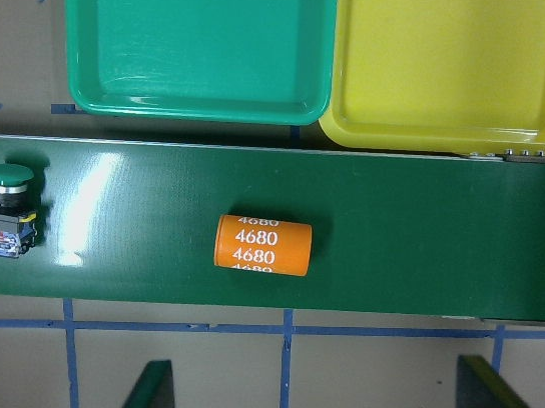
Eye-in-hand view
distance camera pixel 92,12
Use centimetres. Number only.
44.9
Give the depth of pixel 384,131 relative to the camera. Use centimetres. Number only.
45.6
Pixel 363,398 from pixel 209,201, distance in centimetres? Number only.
30.1
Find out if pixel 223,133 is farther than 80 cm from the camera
Nope.
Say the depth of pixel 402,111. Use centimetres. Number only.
46.8
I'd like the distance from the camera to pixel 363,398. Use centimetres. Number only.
53.8
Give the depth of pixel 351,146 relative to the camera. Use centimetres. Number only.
44.9
